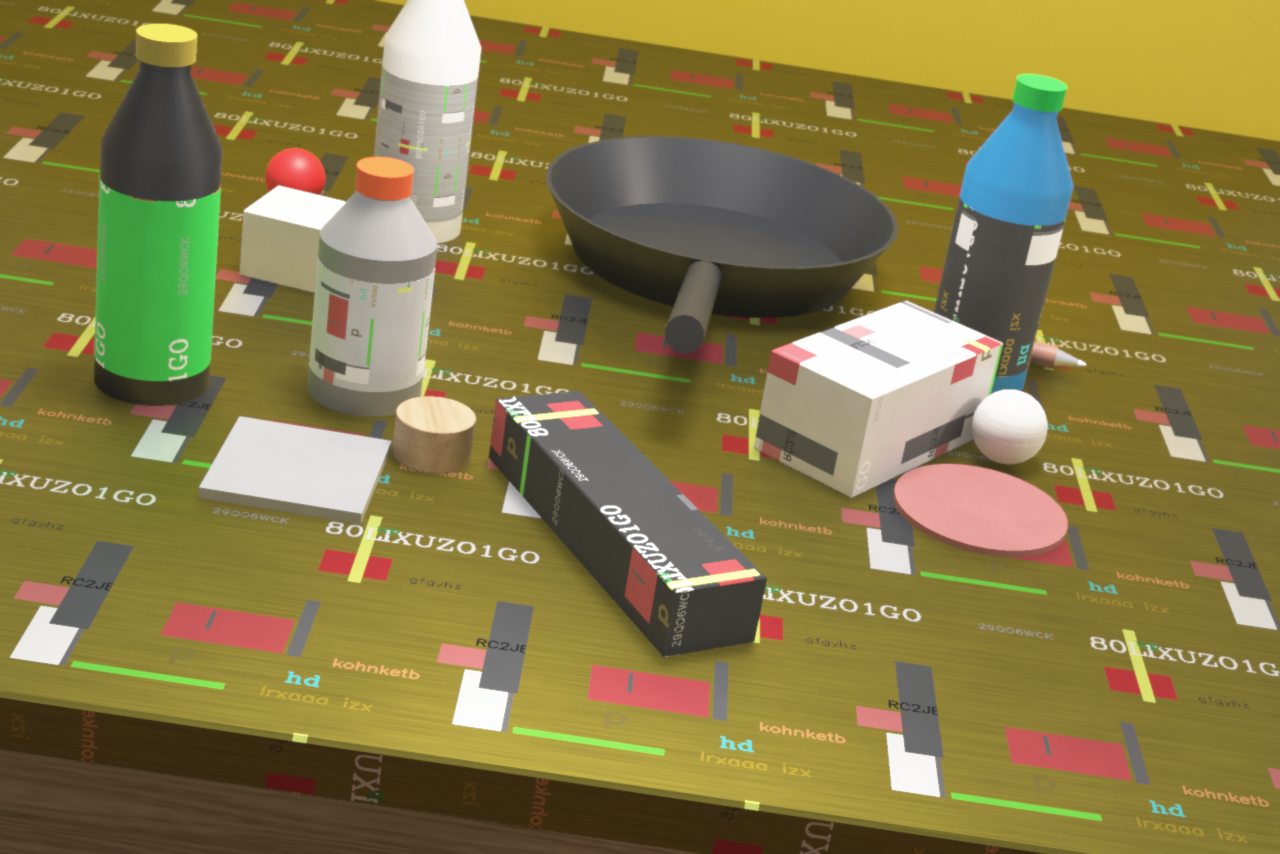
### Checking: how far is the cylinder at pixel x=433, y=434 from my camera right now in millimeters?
1082 millimeters

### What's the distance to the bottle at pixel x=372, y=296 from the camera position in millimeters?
1108 millimeters

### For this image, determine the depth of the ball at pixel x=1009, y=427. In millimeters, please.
1176 millimeters

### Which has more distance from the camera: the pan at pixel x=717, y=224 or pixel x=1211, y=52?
pixel x=1211, y=52

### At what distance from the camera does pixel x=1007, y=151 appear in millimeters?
1226 millimeters

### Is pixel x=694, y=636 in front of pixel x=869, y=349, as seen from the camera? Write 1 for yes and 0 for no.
1

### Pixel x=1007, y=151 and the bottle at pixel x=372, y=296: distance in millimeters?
389 millimeters

